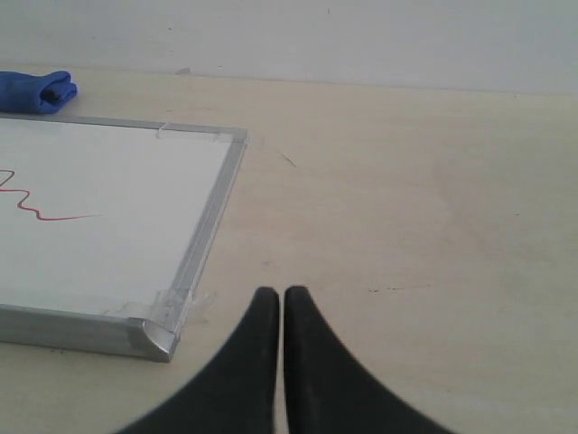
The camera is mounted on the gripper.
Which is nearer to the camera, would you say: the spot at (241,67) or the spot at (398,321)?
the spot at (398,321)
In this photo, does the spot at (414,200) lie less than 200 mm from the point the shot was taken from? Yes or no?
no
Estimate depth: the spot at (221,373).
75 mm
